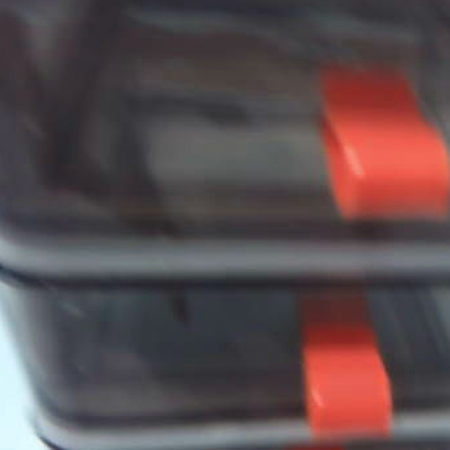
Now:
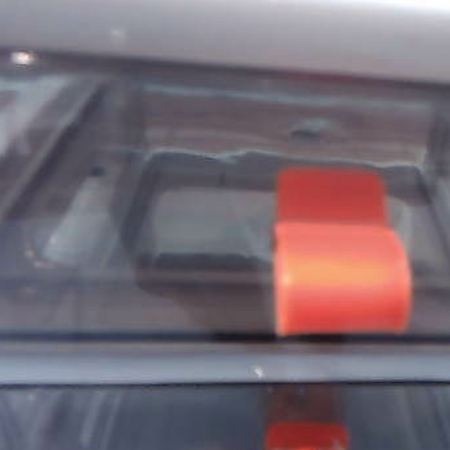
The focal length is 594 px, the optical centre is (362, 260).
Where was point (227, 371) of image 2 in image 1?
[272, 256]
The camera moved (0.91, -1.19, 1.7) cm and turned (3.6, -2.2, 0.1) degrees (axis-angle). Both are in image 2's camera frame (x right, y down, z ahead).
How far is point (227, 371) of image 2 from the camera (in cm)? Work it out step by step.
Match in image 1: (272, 256)
Lens distortion: small
With the camera's turn undone = (272, 256) rotated by (-3.6, 2.2, -0.1) degrees = (295, 293)
Disparity in y = 293 - 371 = -78 px
Pixels from centre = 293 - 260 = 33 px
Depth = (focal length * move down - pixels from centre * move ahead) / disparity = (594 * (-1.19) - 33 * 1.7) / (-78) = (-706.86 - 56.1) / (-78) = -762.96 / (-78) = 9.8 cm
